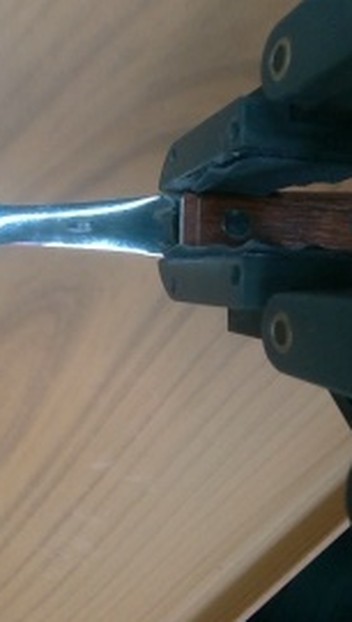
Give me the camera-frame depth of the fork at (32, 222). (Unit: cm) 9.2
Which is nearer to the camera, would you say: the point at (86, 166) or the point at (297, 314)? point at (297, 314)
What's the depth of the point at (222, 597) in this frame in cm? 19.0
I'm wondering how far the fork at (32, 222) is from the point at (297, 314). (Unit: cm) 5.2
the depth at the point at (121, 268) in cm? 16.1
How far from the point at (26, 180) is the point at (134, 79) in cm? 4.6
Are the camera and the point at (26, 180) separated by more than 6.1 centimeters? Yes
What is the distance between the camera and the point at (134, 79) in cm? 14.6
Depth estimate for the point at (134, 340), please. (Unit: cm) 16.8
